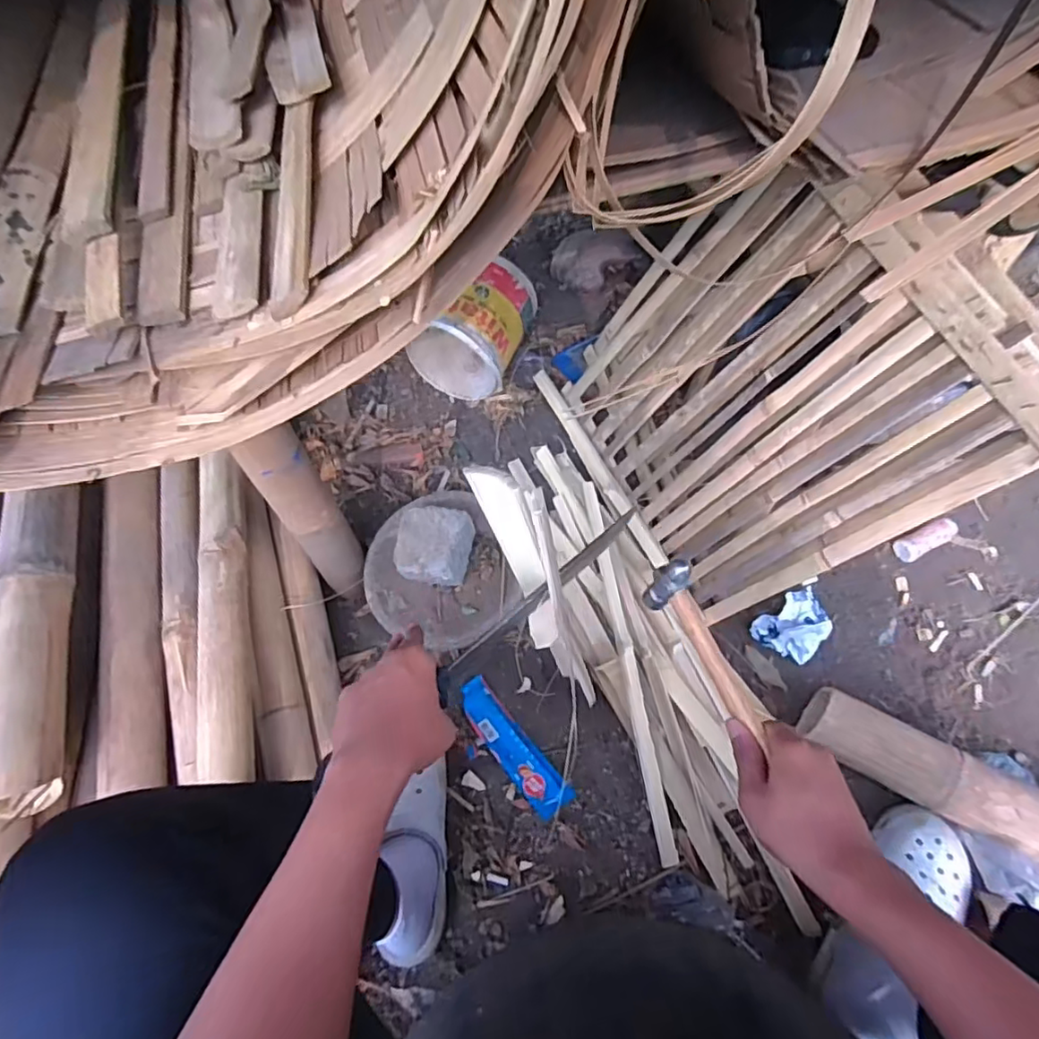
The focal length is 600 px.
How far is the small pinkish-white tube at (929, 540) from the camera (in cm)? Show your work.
Edges: (895, 556), (956, 523)
True size ~ 10.5 cm
Size in pixels = sqrt((956 - 895)**2 + (556 - 523)**2) = 69 px
Depth = focal length * true size / size in pixels = 600 * 10.5 / 69 = 91.3 cm
